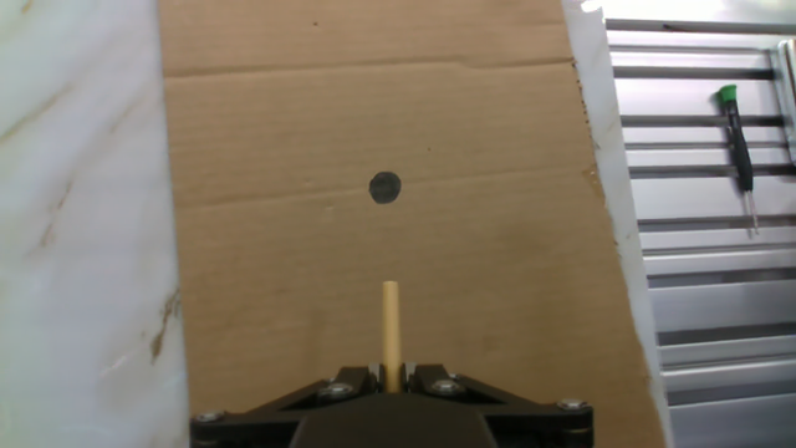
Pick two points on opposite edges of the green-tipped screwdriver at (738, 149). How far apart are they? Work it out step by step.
Actual size ~ 11.4 cm
Edge pixels: (726, 86), (756, 233)
Size in the image = sqrt((756 - 726)**2 + (233 - 86)**2) = 150 px
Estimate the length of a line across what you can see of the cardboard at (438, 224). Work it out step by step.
Actual size ~ 28.9 cm
Edge pixels: (177, 224), (610, 224)
Size in the image = 610 - 177 = 433 px
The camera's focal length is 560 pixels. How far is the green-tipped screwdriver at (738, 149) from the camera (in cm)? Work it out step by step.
Distance = focal length * actual size / size in the image = 560 * 11.4 / 150 = 42.6 cm
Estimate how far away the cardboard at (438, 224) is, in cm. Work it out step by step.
Distance = focal length * actual size / size in the image = 560 * 28.9 / 433 = 37.4 cm
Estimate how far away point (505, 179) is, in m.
0.388
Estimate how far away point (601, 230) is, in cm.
39.3
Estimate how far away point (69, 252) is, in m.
0.339
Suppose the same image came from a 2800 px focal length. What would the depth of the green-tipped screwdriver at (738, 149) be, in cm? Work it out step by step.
Distance = focal length * actual size / size in the image = 2800 * 11.4 / 150 = 212.8 cm
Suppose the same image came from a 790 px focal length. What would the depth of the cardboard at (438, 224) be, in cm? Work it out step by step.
Distance = focal length * actual size / size in the image = 790 * 28.9 / 433 = 52.7 cm
